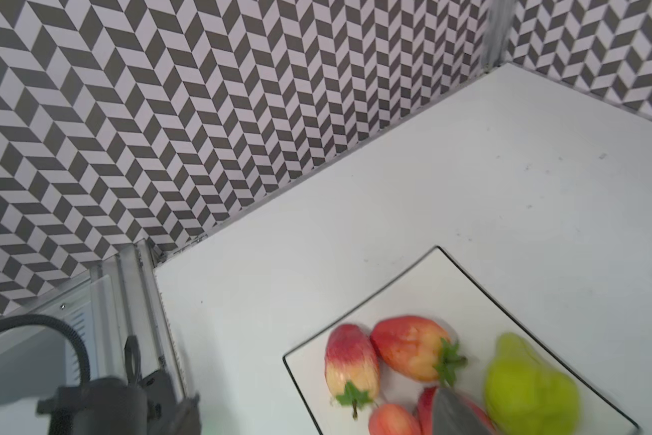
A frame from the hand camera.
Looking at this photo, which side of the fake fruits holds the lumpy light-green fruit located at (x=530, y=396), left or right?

right

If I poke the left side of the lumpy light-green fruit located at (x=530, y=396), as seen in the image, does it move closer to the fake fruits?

no

